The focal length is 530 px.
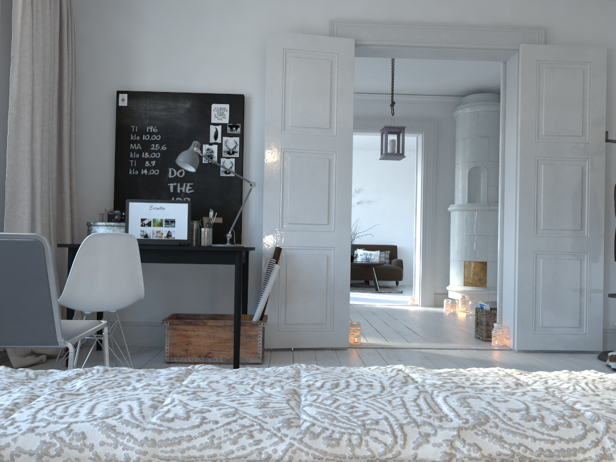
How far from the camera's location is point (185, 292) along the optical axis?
13.3 ft

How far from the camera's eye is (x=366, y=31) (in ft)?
13.4

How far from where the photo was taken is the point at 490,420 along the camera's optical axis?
53cm

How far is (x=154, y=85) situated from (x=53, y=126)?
0.82 m

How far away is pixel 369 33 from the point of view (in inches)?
160

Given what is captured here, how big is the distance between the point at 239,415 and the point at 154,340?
12.1 ft

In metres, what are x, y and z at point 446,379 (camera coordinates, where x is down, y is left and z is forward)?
(0.17, -0.17, 0.66)

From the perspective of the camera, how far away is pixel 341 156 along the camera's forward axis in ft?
13.1

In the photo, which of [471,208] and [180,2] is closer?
[180,2]

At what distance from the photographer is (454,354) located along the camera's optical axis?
3.92 meters

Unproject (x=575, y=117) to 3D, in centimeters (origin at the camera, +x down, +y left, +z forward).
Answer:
(-94, -204, 407)

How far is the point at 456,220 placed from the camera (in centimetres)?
676

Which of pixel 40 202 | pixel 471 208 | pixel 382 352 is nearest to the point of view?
pixel 40 202

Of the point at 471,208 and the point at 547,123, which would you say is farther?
the point at 471,208

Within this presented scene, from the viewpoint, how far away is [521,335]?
404 centimetres

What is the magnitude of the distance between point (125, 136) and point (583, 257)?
3.59m

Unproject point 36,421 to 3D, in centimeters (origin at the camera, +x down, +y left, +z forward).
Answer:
(18, 26, 52)

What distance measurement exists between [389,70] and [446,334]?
3104 millimetres

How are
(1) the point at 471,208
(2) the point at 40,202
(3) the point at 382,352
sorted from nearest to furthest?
(2) the point at 40,202 → (3) the point at 382,352 → (1) the point at 471,208

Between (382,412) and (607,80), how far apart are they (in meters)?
4.51

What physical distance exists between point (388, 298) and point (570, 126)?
450 centimetres

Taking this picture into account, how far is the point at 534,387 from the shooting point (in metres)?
0.63

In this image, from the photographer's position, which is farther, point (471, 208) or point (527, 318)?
point (471, 208)
